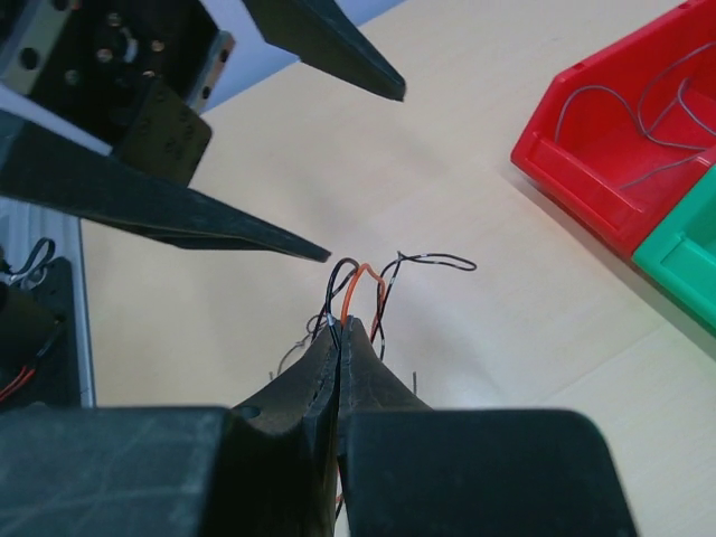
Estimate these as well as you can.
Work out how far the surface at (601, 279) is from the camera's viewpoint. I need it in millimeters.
300
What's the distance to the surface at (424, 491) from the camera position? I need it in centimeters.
3.0
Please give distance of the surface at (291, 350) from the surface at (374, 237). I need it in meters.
0.116
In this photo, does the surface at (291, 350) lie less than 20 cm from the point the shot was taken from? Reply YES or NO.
NO
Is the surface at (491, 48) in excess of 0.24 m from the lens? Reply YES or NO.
YES
